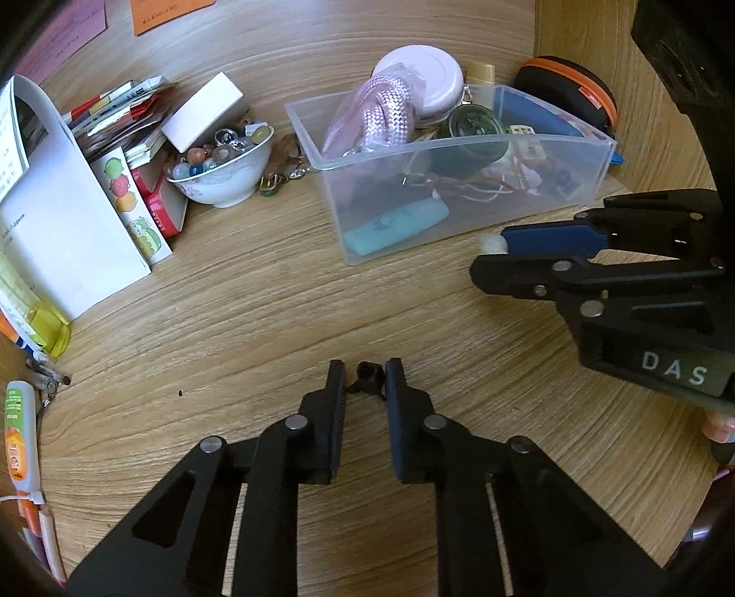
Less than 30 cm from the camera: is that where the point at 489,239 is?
Yes

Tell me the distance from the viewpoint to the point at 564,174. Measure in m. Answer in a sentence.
In camera coordinates, the point at 564,174 has a depth of 0.164 m.

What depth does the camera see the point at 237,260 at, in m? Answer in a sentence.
The point at 237,260 lies at roughly 0.187 m from the camera.

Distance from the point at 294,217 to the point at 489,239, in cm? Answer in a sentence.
The distance of the point at 489,239 from the point at 294,217 is about 14.7 cm.

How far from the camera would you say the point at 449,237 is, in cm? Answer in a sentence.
In camera coordinates, the point at 449,237 has a depth of 18.5 cm.

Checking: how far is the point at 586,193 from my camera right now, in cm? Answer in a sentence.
The distance from the camera to the point at 586,193 is 19.2 cm.

